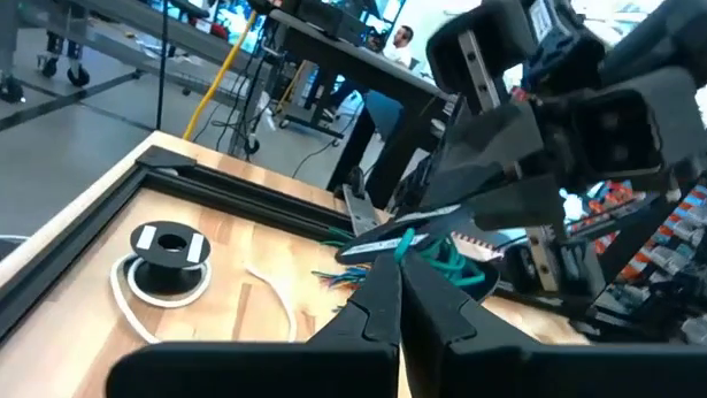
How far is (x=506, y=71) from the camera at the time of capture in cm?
24.4

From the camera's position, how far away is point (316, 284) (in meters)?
0.435

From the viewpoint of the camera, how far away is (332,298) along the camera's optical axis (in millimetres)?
424

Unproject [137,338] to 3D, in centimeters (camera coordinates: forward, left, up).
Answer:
(28.1, 16.4, -10.6)

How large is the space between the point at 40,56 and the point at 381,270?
3071 millimetres

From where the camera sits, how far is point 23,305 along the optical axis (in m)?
0.250

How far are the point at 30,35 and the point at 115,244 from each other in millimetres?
3051

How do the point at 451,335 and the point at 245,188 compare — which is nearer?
the point at 451,335

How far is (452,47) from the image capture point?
23.7 centimetres

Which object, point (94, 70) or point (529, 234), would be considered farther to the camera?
point (94, 70)

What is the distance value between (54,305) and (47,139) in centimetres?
195.3

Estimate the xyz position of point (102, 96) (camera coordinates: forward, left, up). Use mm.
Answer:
(2443, 1634, 670)

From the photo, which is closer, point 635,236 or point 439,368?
point 439,368

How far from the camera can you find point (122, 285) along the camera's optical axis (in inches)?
12.43

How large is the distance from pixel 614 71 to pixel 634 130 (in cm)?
7.2

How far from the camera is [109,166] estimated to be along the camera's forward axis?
1798mm

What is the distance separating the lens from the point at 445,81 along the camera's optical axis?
9.90 inches
